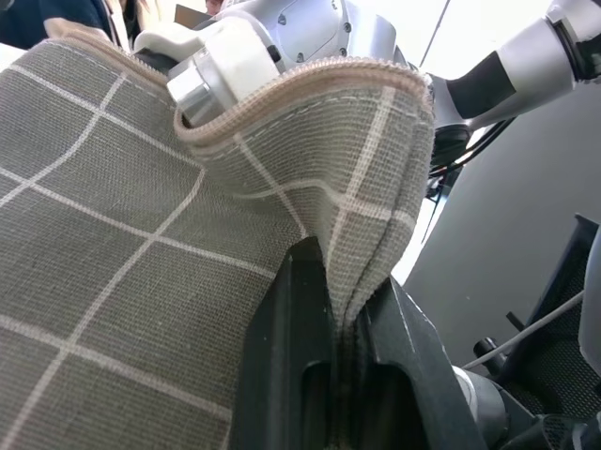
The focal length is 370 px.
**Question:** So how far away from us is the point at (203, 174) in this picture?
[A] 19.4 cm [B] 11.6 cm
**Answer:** B

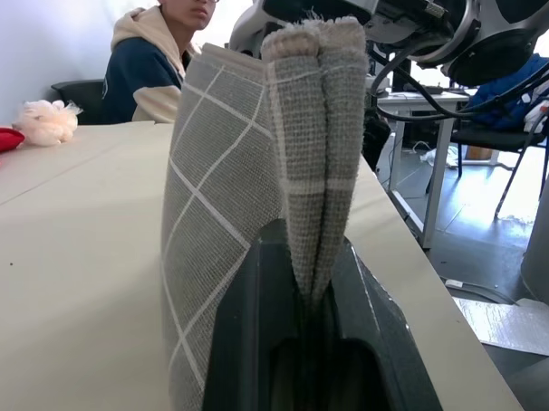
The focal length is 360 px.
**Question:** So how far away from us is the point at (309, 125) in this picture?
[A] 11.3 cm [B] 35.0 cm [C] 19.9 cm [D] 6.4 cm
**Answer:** D

